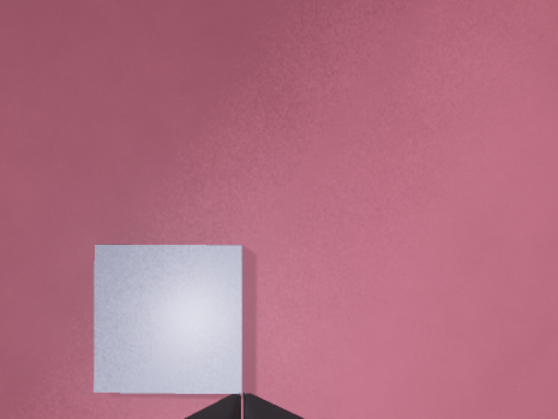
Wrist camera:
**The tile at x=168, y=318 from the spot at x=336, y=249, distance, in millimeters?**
The straight-line distance between the tile at x=168, y=318 and the spot at x=336, y=249 is 86 mm.

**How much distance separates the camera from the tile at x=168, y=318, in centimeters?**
From where the picture was taken, the tile at x=168, y=318 is about 17.9 cm away.

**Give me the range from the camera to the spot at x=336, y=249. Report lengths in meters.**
The spot at x=336, y=249 sits 0.195 m from the camera.

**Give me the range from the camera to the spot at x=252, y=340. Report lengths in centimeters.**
The spot at x=252, y=340 lies at roughly 18.8 cm from the camera.

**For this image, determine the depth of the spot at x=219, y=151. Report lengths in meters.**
The estimated depth of the spot at x=219, y=151 from the camera is 0.193 m.

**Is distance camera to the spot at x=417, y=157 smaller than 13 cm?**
no

